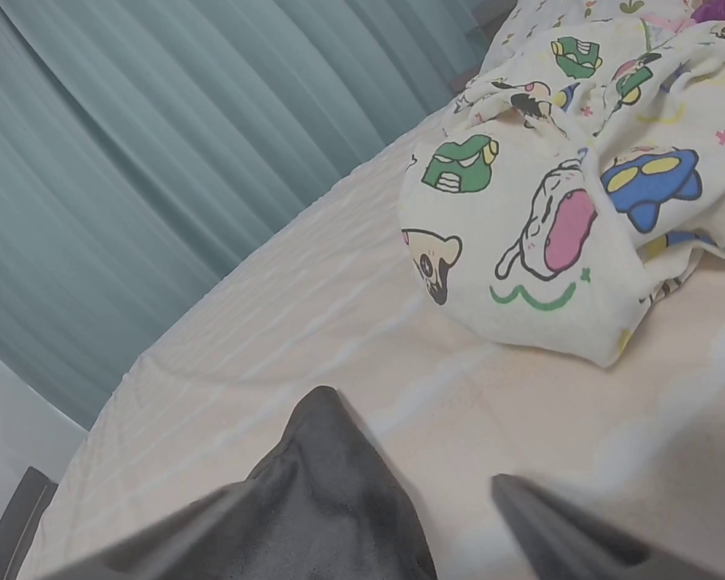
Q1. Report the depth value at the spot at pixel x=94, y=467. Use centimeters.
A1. 46.5 centimeters.

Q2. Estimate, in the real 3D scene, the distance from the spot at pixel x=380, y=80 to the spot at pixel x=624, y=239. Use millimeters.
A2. 1345 millimeters.

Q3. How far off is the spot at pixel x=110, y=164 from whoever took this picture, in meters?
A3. 1.105 meters.

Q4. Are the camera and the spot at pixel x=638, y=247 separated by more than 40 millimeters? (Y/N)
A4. Y.

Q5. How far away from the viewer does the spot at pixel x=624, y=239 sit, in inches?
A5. 3.1 inches.

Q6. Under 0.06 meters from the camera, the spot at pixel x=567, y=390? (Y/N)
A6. N.

